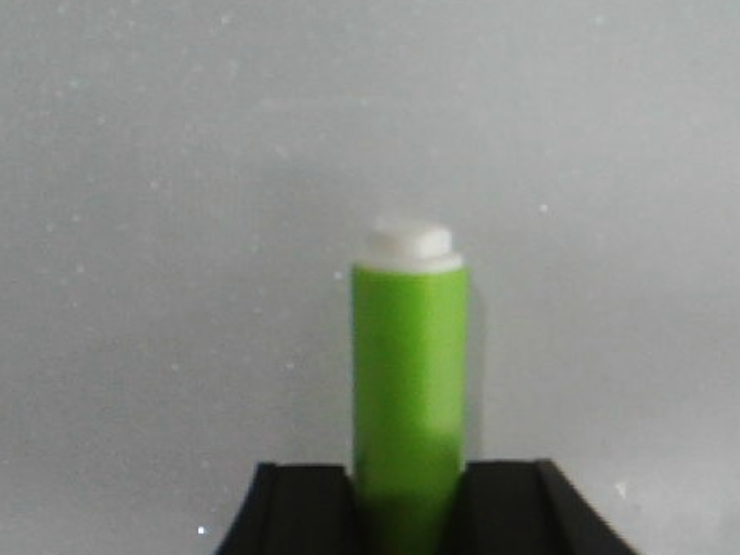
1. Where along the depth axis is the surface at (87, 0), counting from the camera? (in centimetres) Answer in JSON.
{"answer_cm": 11.2}
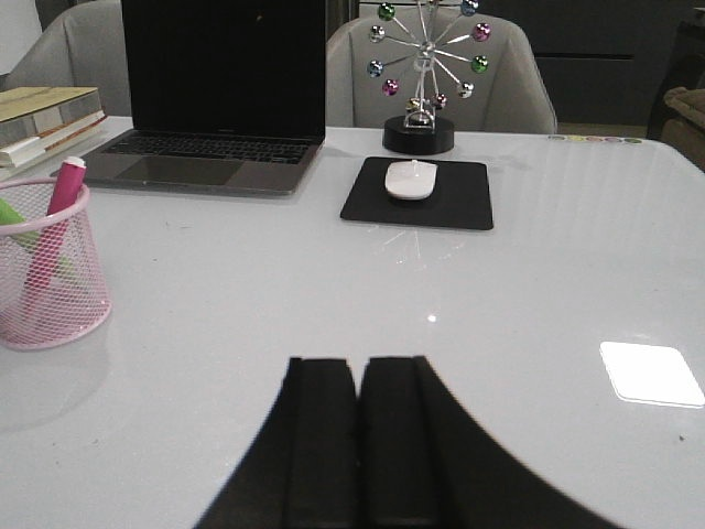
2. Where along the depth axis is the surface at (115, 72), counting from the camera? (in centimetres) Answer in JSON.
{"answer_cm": 118.9}
